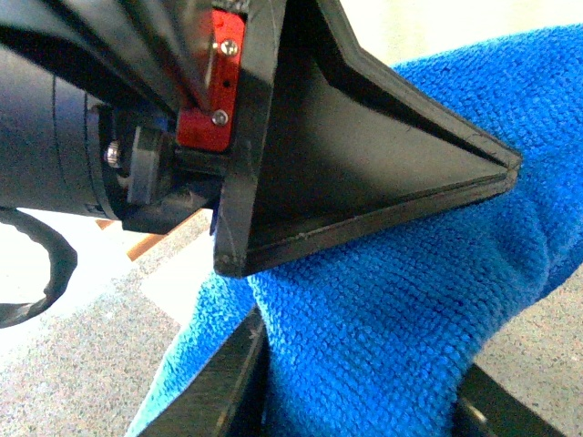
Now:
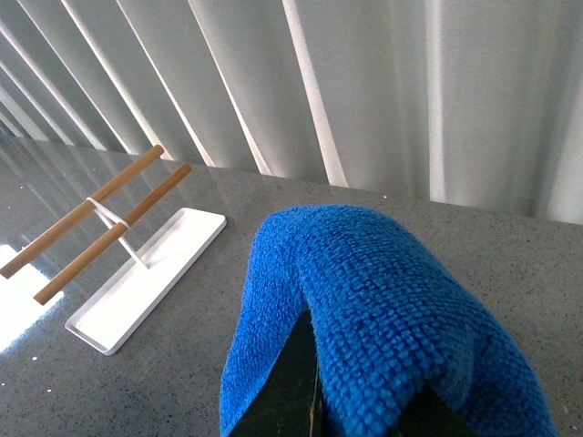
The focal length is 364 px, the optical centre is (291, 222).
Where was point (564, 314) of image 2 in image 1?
out of view
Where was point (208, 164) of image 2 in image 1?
hidden
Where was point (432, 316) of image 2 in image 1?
on the gripper
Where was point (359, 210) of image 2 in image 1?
moved
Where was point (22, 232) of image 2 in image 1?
hidden
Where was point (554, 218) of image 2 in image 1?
out of view
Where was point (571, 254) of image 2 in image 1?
out of view
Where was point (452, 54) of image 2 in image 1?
out of view
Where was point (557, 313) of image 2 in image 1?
out of view
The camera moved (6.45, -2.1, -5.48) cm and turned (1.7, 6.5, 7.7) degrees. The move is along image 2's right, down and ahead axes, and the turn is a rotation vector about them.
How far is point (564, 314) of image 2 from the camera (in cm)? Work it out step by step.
Match in image 1: out of view, so can't triangulate
Depth by eye ≈ 32.0 cm
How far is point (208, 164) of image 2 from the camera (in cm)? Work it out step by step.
Match in image 1: hidden, so can't triangulate
Depth by eye ≈ 73.2 cm
